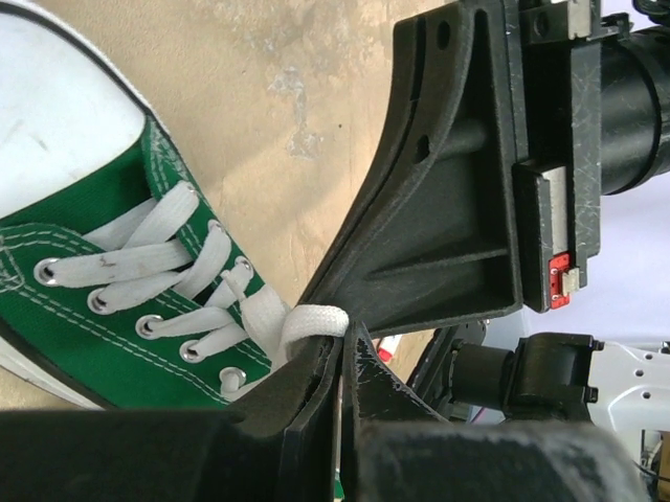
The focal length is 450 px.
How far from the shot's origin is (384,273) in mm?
149

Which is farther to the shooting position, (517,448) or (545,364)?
(545,364)

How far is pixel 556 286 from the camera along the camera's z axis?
142mm

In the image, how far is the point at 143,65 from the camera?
0.666ft

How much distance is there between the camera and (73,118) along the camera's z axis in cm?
14.0

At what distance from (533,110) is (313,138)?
17.9 centimetres

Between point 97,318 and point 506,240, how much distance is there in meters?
0.133

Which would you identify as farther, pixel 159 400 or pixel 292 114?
pixel 292 114

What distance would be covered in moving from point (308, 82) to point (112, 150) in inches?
6.63

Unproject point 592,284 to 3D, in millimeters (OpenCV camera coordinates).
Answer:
(384, 51, 643)

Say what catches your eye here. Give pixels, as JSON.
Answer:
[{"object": "white laces", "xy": [306, 323]}]

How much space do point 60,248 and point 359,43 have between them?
26.6 centimetres

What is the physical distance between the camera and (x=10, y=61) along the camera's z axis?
0.130m

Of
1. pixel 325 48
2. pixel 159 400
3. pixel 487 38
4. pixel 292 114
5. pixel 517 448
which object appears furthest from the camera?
pixel 325 48

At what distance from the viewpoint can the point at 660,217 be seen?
0.538m

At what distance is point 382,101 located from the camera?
1.181 ft

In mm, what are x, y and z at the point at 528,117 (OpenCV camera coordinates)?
(62, -43, 139)

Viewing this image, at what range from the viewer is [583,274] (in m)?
0.140
